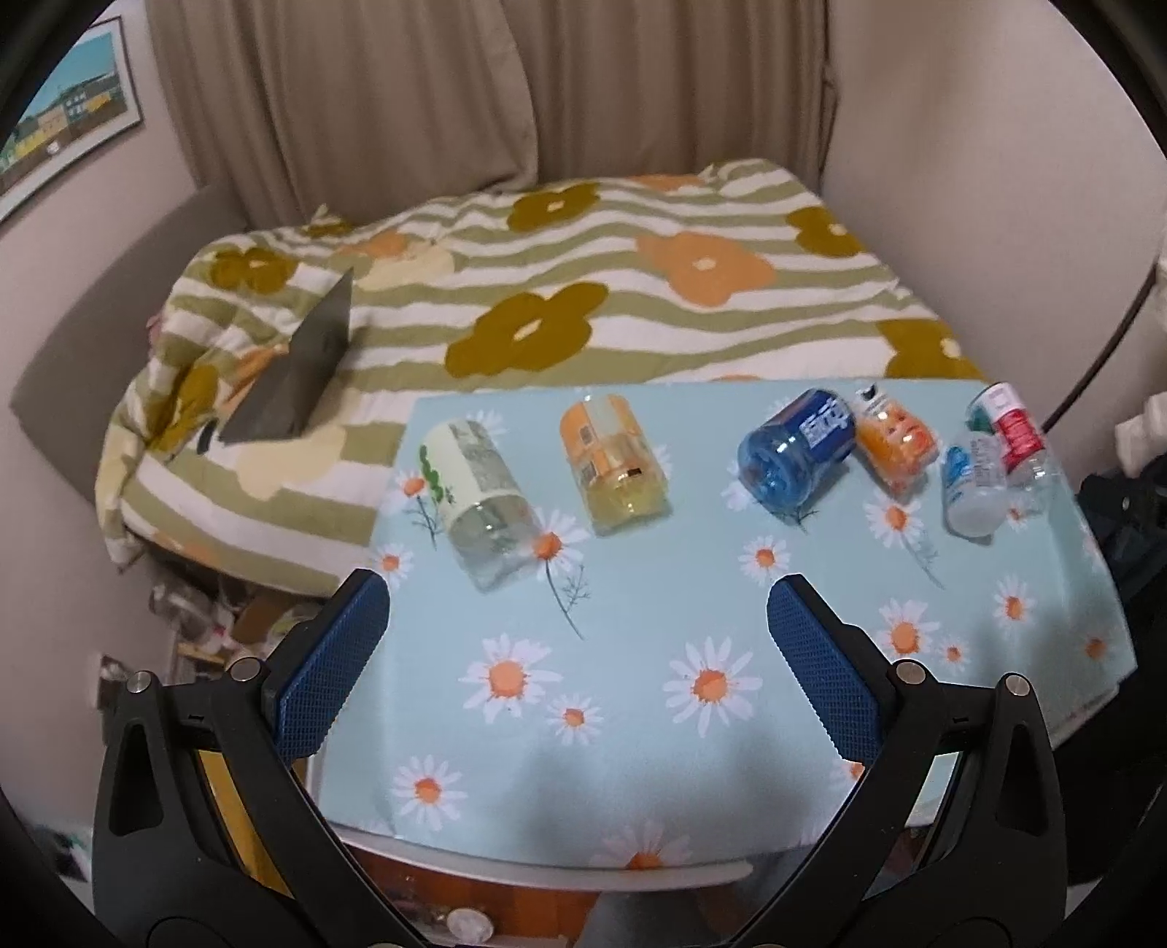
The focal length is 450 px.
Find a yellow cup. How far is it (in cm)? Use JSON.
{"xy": [617, 464], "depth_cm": 29.4}
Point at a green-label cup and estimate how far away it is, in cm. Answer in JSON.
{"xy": [475, 496], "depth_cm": 28.5}
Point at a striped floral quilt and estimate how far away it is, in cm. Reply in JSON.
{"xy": [584, 292], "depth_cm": 78.7}
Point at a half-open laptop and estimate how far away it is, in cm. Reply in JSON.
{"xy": [307, 373], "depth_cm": 66.0}
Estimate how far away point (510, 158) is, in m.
1.160
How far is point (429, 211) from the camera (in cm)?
115.9
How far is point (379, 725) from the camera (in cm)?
24.4
